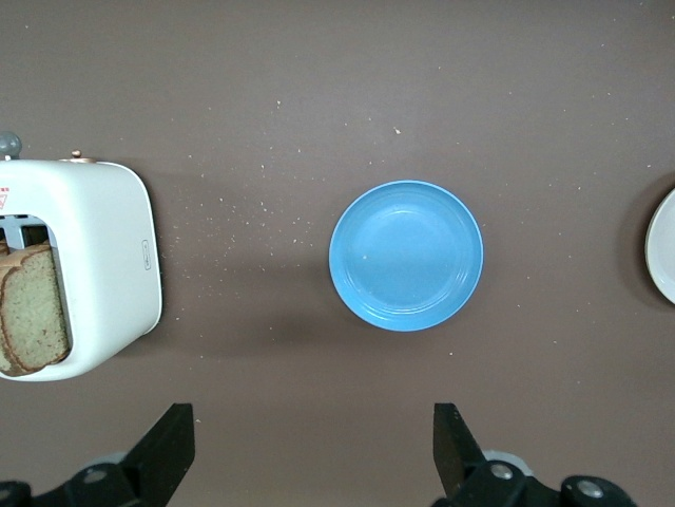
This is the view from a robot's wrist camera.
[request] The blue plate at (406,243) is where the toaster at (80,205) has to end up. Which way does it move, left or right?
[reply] right
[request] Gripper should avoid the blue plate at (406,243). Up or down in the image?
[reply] down
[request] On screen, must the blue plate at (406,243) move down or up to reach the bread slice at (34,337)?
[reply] down
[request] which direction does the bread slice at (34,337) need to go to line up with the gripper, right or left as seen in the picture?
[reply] right
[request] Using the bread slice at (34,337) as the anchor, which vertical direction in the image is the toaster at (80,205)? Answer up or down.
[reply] up
